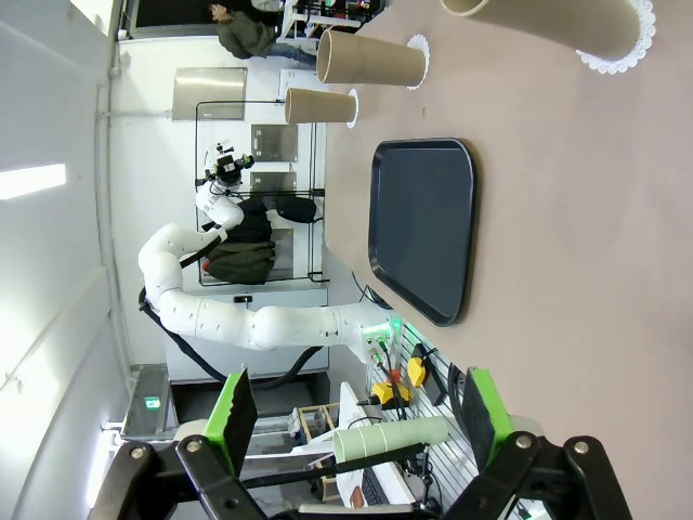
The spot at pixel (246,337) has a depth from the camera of 103.8 cm.
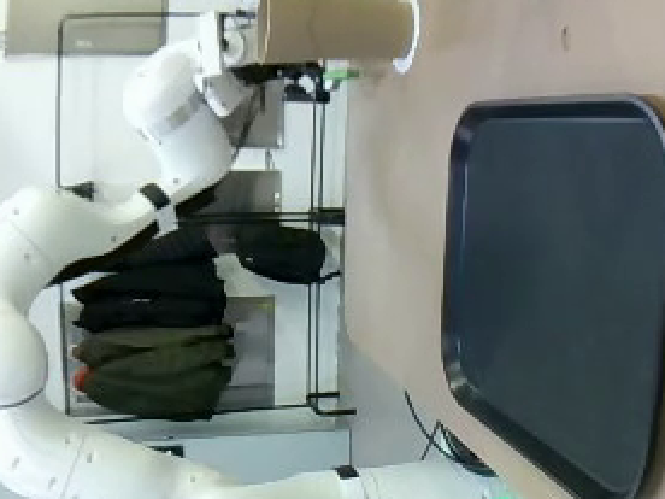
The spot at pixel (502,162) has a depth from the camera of 70.2 cm.
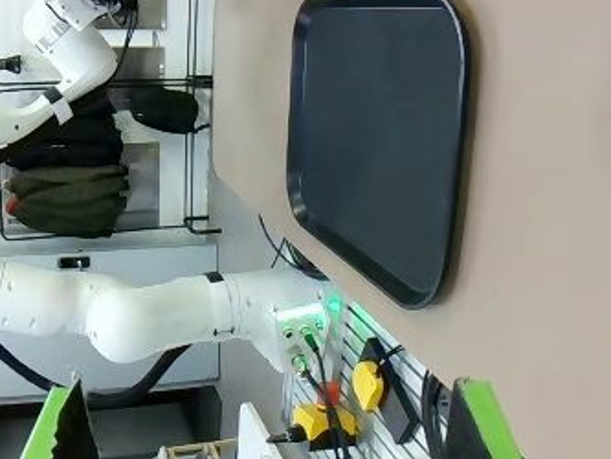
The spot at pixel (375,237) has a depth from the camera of 63.3 cm.
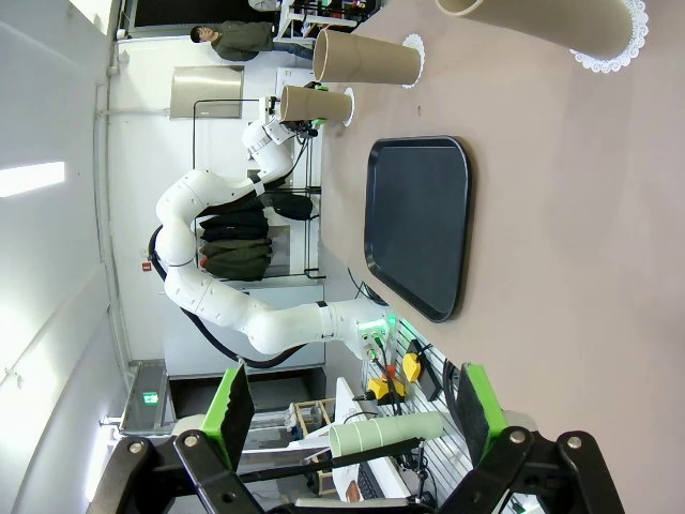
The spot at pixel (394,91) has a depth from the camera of 64.9 cm.
